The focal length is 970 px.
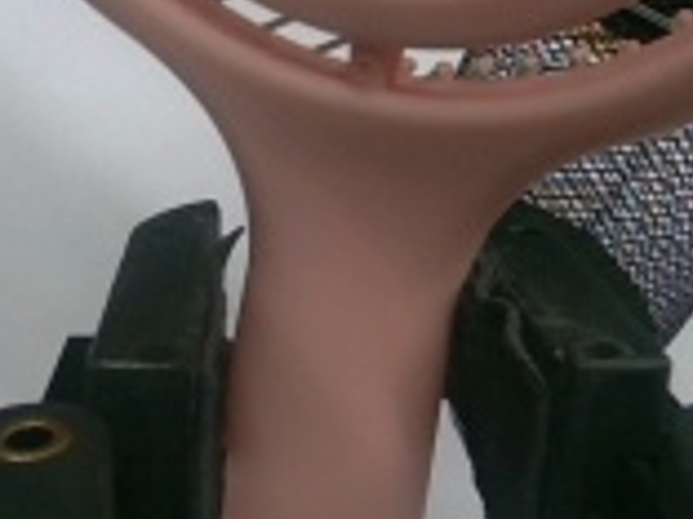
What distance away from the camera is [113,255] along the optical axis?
0.23m

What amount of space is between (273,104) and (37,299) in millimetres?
150

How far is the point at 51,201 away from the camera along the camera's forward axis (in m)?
0.24

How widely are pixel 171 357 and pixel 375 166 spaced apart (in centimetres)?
2.2

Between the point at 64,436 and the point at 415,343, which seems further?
the point at 415,343

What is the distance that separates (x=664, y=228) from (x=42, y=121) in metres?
0.16

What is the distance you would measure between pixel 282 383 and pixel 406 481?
14 mm

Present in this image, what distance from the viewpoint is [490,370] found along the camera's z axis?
0.08 metres

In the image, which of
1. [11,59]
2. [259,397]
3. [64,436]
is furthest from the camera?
[11,59]

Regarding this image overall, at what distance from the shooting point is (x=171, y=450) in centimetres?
7.0

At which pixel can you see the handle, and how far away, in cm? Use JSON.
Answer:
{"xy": [348, 357], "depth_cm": 8.3}

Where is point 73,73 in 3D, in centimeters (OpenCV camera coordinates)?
(-8.3, -5.6, 28.4)

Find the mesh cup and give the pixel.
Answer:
(690,175)

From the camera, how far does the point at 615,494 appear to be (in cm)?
7.4

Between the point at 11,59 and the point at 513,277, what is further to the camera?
the point at 11,59

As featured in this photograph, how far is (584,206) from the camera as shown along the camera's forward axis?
215mm

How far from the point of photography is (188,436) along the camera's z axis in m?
0.07

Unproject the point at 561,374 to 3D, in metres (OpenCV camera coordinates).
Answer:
(0.015, 0.008, 0.072)

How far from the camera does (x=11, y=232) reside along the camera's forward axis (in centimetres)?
22.3
